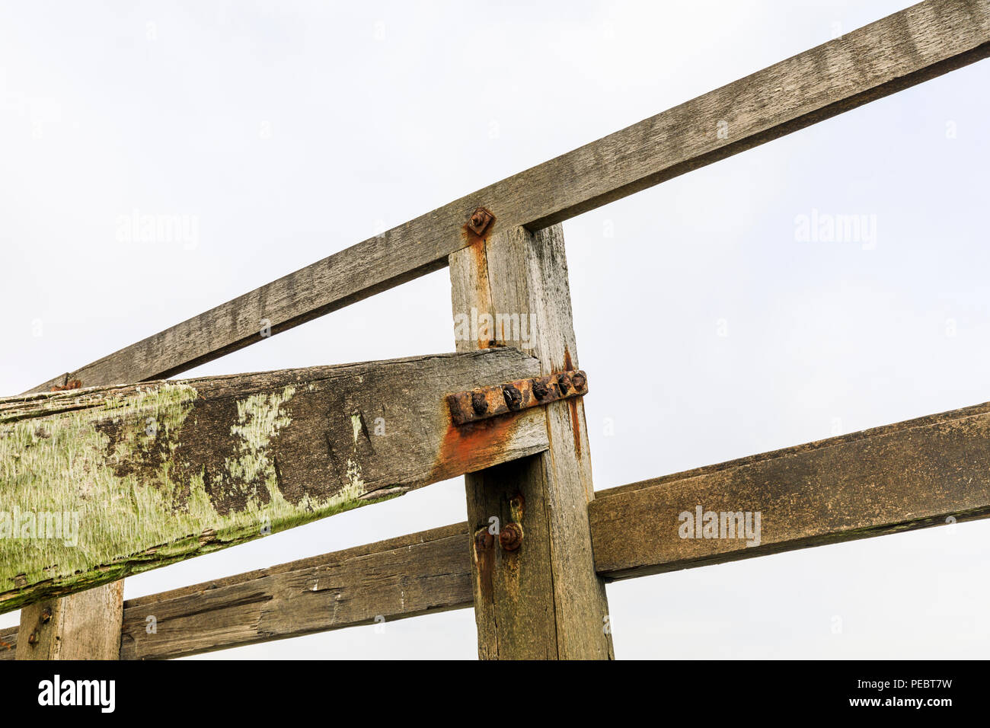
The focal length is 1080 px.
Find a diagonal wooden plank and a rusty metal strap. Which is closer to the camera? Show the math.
Diagonal wooden plank: at (305, 597), depth ≈ 187.5 cm
Rusty metal strap: at (515, 395), depth ≈ 142.8 cm
Depths: 142.8 < 187.5
Closer to the camera: rusty metal strap
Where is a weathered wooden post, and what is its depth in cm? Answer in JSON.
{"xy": [528, 488], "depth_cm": 150.0}
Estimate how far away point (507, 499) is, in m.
1.52
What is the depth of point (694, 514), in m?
1.45
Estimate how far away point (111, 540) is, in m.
0.96
